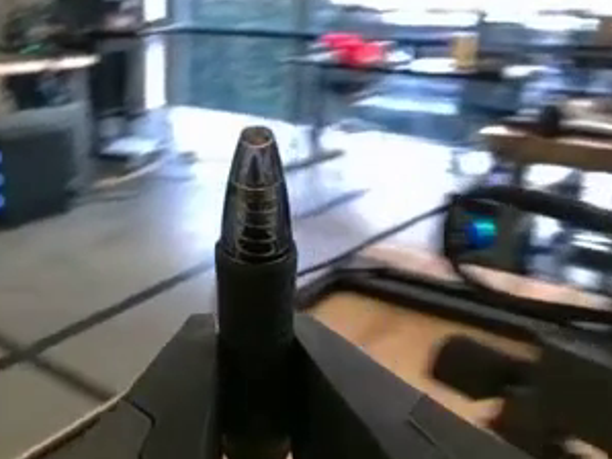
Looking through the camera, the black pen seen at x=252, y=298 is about 87 mm away.
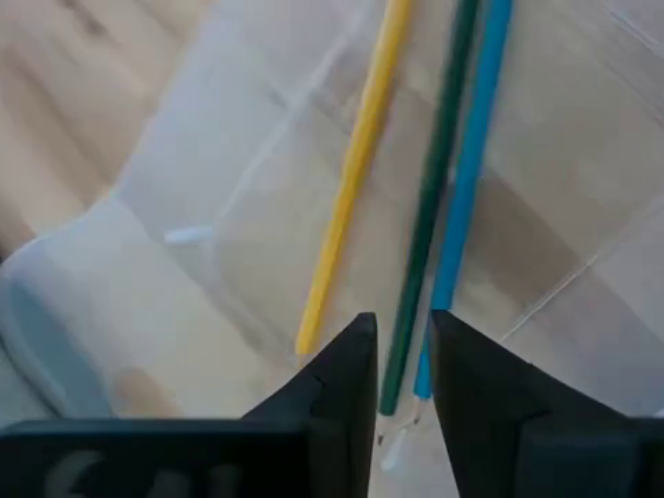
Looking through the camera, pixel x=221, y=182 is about 200 mm away.
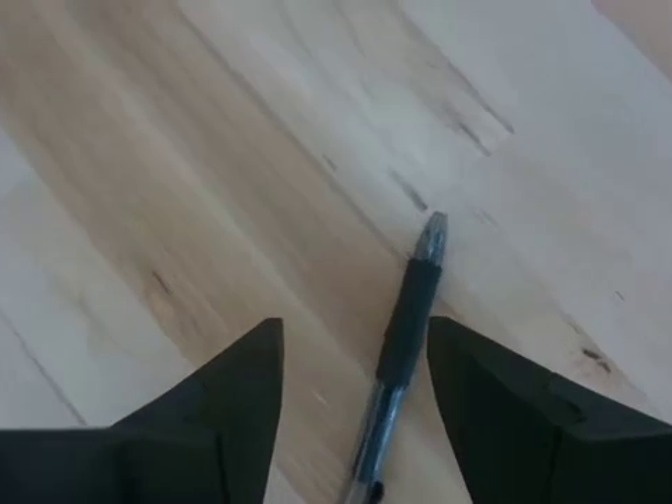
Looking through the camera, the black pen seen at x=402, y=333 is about 143 mm away.
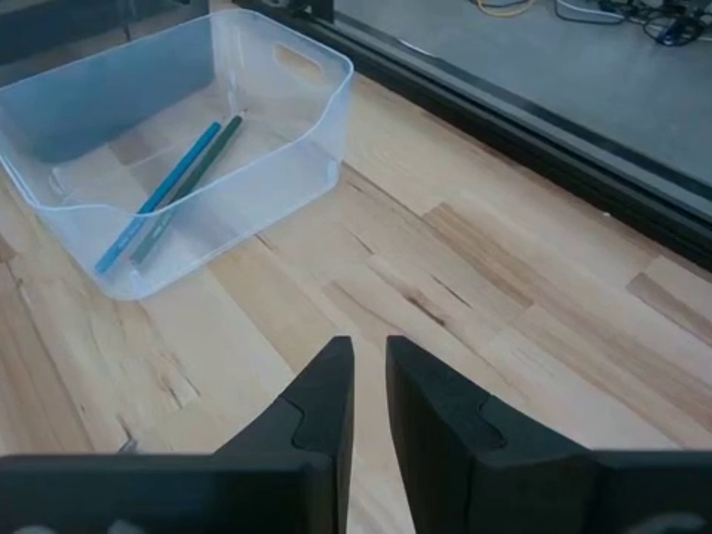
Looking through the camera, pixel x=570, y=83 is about 2155 mm away.
